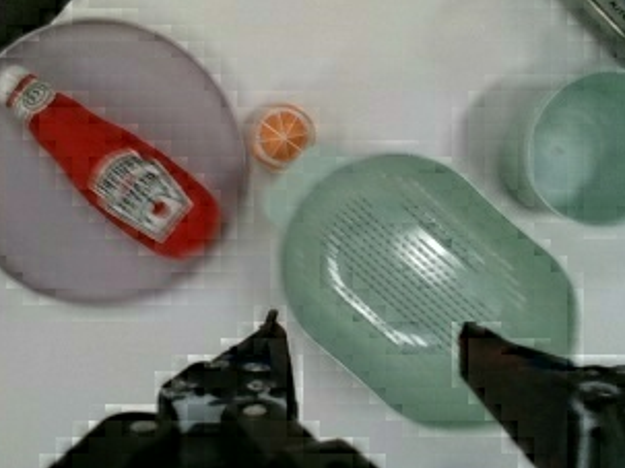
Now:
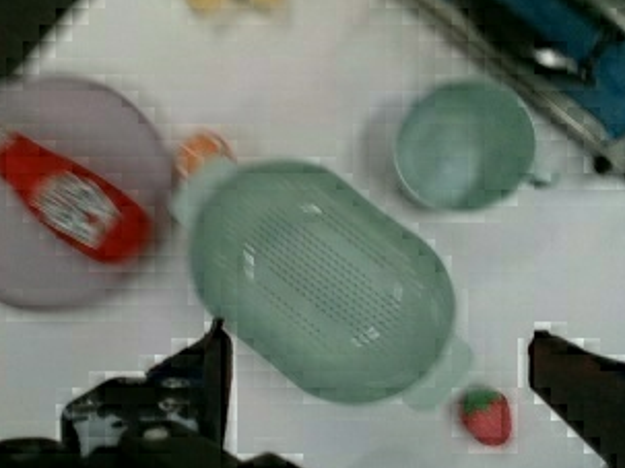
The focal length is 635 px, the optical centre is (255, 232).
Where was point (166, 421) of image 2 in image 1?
on the gripper
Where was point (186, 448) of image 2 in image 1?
on the gripper
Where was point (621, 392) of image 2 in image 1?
on the gripper
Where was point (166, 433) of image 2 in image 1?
on the gripper
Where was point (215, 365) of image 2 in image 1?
on the gripper
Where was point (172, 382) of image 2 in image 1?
on the gripper
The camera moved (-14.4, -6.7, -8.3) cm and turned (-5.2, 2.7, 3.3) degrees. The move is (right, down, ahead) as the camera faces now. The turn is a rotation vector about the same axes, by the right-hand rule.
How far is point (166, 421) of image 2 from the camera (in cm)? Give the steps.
Same point in image 1: it moves with the camera, so can't triangulate
Depth ≈ 10.5 cm
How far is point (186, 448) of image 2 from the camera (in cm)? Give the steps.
Same point in image 1: it moves with the camera, so can't triangulate
Depth ≈ 9.8 cm
